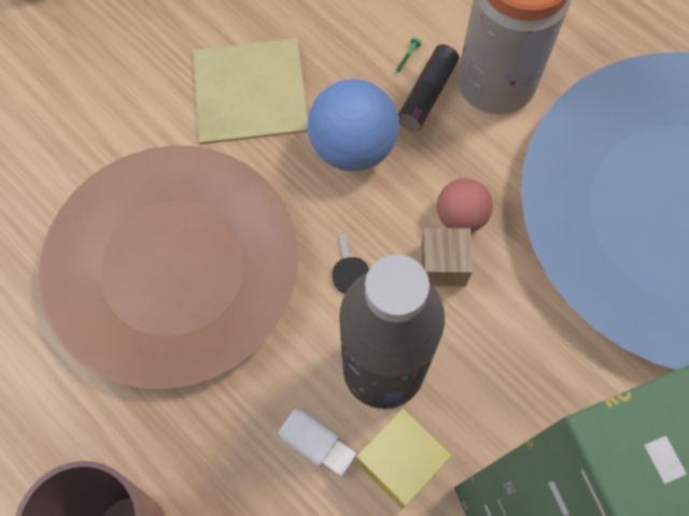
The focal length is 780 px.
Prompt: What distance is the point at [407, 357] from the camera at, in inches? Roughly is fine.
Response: 16 in

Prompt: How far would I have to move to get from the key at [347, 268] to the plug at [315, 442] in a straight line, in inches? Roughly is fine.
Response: 5 in

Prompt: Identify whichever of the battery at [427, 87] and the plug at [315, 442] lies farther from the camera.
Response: The battery

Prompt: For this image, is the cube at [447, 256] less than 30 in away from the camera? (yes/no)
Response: Yes

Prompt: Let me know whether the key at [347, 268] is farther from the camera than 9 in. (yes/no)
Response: Yes

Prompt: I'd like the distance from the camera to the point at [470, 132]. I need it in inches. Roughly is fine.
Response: 24 in

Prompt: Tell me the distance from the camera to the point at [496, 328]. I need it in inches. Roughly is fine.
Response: 21 in

